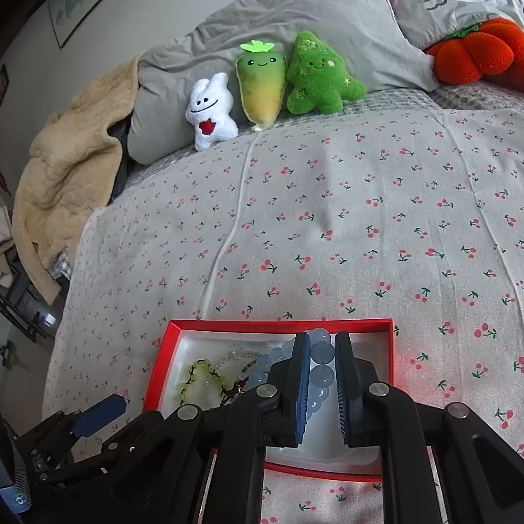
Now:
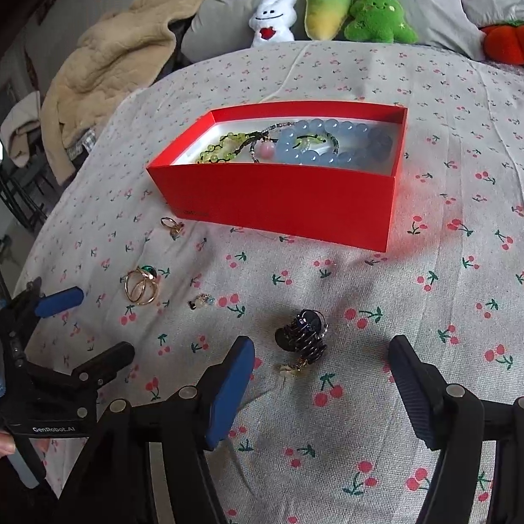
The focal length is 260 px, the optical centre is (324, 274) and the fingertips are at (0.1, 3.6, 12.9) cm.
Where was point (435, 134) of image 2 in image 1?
[424, 285]
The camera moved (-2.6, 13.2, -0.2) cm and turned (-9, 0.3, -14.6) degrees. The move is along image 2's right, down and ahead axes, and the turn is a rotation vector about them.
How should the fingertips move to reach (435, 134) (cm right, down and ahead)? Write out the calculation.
Match in image 1: (424, 285)
Lens distortion: too large to triangulate
Estimated depth ≈ 20.8 cm
Right of the camera ≈ 10.8 cm
Down from the camera ≈ -13.5 cm
Offset = (right, down, depth) - fingertips = (10.8, -13.5, 20.8) - (0.1, 3.6, 12.9) = (10.7, -17.1, 7.9) cm
Between the fingers? no
